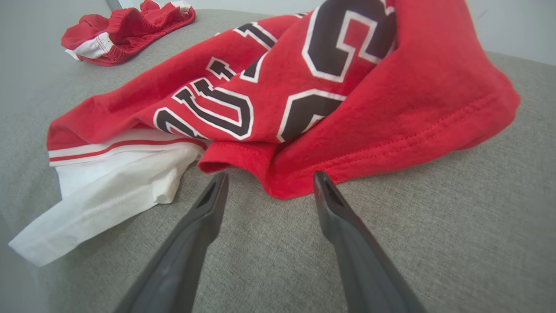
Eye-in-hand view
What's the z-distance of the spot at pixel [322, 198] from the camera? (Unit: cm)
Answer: 9.2 centimeters or so.
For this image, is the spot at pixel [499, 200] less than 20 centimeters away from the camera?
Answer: Yes.
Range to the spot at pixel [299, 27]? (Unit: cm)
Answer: 10.0 centimeters or so.
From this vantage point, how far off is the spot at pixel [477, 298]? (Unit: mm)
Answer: 92 millimeters.
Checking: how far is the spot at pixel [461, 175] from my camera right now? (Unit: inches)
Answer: I'd estimate 4.9 inches.
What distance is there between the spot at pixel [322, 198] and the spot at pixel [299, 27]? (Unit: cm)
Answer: Around 8.1 centimeters, point to point.
